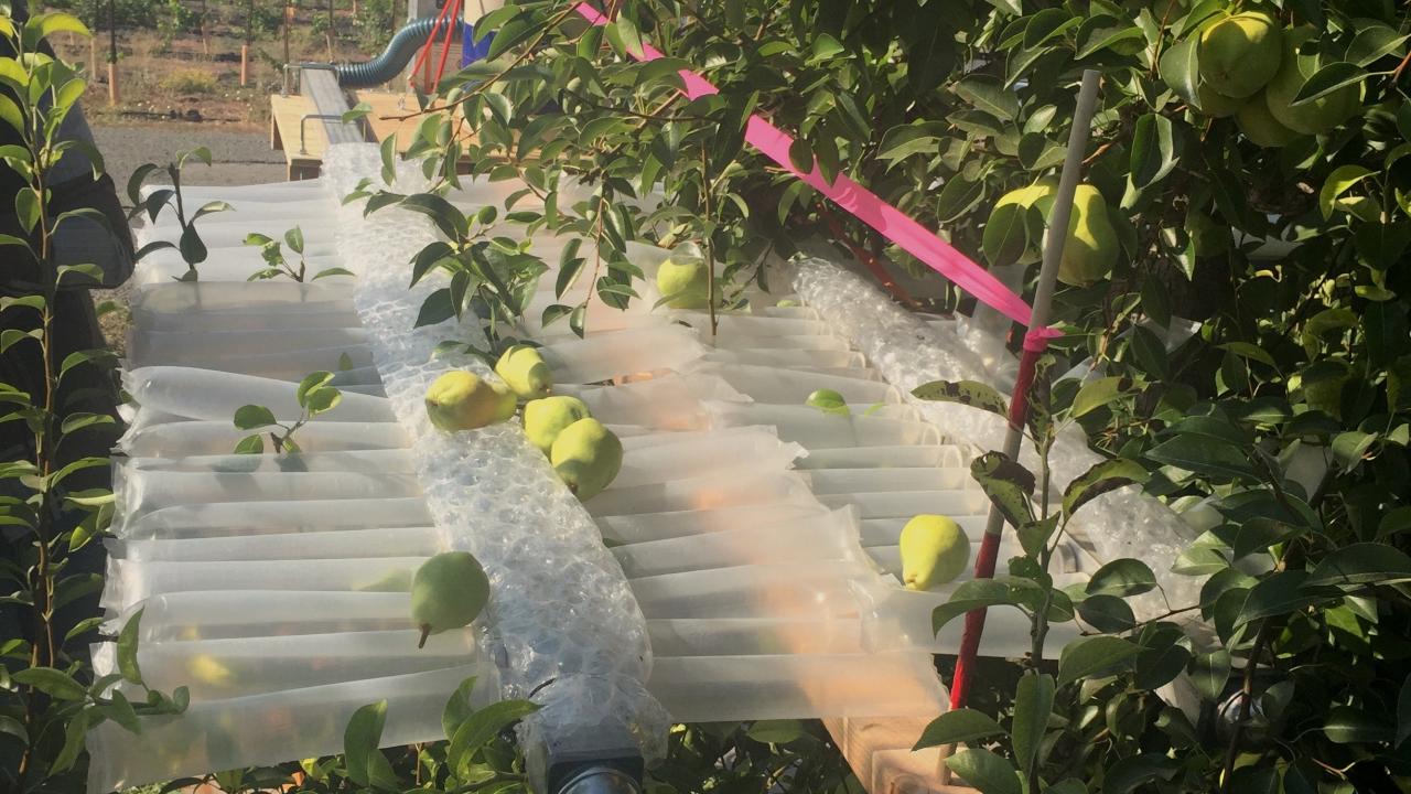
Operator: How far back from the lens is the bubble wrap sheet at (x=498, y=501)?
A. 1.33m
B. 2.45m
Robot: B
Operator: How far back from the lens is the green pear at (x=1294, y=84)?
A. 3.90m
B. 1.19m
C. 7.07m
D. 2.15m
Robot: D
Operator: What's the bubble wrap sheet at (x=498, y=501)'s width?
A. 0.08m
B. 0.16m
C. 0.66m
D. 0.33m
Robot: B
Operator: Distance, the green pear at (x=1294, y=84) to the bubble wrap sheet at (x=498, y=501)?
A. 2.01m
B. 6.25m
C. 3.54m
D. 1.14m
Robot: D
